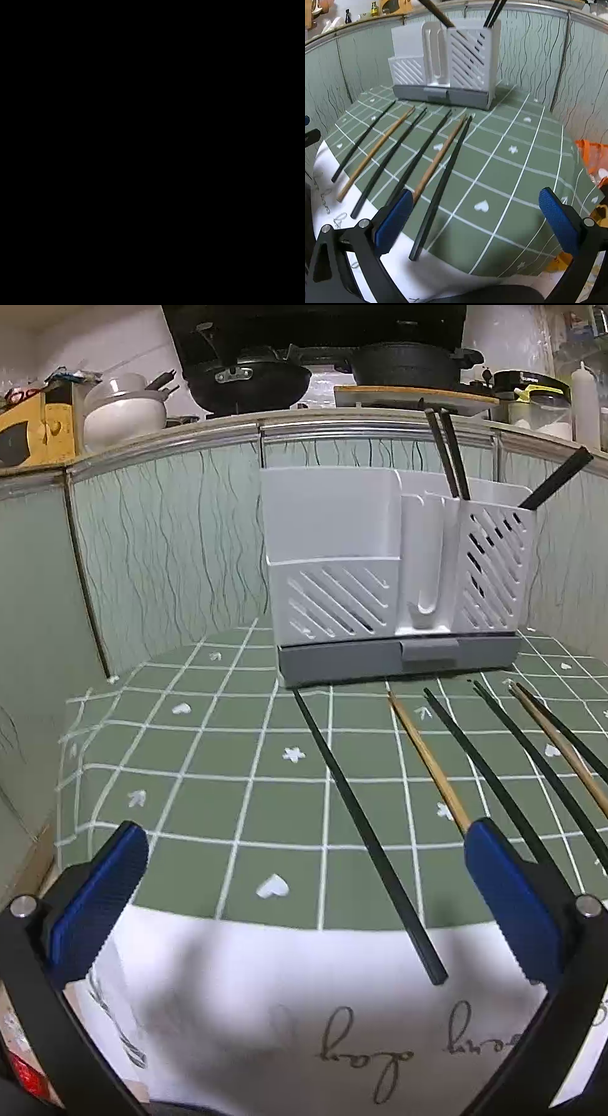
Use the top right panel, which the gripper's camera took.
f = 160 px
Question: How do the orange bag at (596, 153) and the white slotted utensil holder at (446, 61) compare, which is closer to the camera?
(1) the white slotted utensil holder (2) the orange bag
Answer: 1

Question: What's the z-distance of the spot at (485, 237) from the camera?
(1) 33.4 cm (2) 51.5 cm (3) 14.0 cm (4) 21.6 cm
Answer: 3

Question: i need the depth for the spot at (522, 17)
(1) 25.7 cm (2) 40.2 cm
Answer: 2

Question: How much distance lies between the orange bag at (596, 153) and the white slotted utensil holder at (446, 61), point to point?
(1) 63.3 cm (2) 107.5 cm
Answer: 1

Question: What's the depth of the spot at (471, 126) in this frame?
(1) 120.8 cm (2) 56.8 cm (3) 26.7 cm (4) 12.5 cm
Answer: 3

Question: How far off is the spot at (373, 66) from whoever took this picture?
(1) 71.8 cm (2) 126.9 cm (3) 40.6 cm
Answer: 1

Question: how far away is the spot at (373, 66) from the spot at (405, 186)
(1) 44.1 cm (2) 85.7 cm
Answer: 2

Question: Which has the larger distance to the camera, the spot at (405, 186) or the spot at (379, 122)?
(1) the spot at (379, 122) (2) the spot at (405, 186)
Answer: 1

